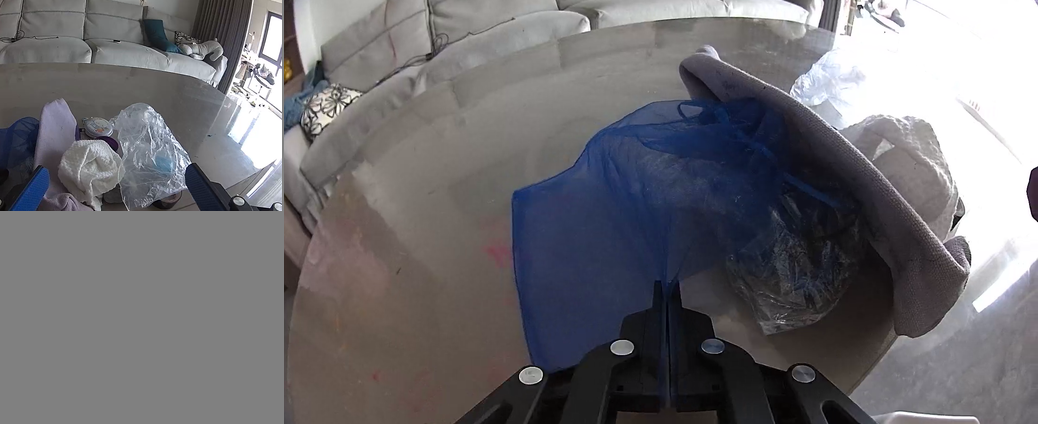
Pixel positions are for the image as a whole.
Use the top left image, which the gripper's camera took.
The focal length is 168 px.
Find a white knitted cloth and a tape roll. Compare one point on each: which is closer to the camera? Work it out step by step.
White knitted cloth: pixel (90, 168), depth ≈ 16.2 cm
Tape roll: pixel (168, 202), depth ≈ 19.9 cm
Compare the depths: 16.2 < 19.9
Answer: white knitted cloth
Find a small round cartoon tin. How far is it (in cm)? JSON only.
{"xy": [97, 127], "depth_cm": 31.4}
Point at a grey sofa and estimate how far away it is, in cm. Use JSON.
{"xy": [62, 51], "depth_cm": 114.7}
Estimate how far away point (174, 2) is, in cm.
195.6
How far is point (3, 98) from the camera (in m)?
0.365
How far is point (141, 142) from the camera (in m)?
0.208
